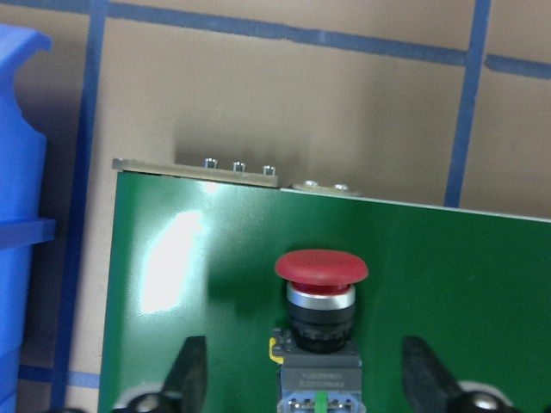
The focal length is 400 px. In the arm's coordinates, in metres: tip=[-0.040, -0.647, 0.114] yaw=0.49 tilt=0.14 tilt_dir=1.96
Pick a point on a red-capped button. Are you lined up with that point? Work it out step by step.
Red-capped button: pixel (311, 267)
Spot straight below the gripper: (305, 336)
Gap right in the image ≈ 0.004 m
Gap up in the image ≈ 0.032 m
Image right, in the arm's axes = (cos(yaw), sin(yaw)) = (cos(0.49), sin(0.49)) = (0.882, 0.471)
Image up, in the arm's axes = (-sin(yaw), cos(yaw)) = (-0.471, 0.882)
Move = gap right * image right + gap up * image up = 0.004 * (0.882, 0.471) + 0.032 * (-0.471, 0.882) = (-0.012, 0.030) m
Goal = tip + move = (-0.040, -0.647) + (-0.012, 0.030) = (-0.052, -0.617) m
Length of the move = sqrt((-0.012)^2 + 0.030^2) = 0.032 m
Lined up (within 0.02 m)? 0.032 >= 0.02, so no
